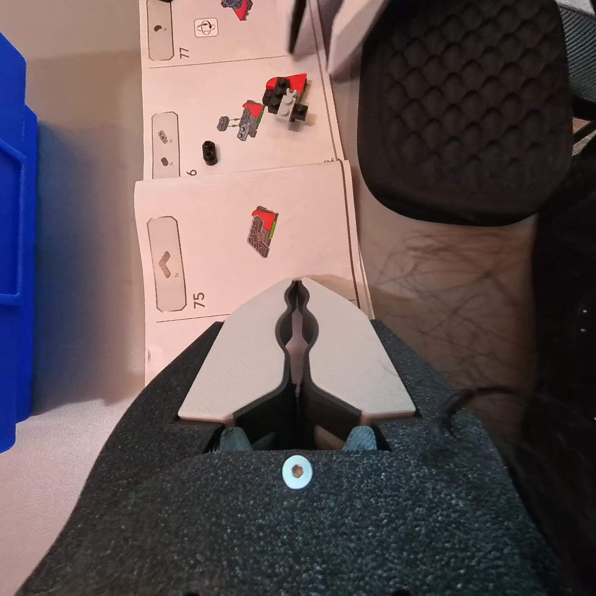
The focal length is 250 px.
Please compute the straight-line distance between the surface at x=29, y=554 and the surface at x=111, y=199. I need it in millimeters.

193 millimeters

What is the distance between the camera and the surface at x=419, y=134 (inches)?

5.8 inches

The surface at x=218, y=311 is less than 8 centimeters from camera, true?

No

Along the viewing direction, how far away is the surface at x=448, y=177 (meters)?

0.143 meters

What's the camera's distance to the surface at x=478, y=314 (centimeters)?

14.8 centimeters

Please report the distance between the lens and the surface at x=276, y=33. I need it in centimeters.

17.6 centimeters

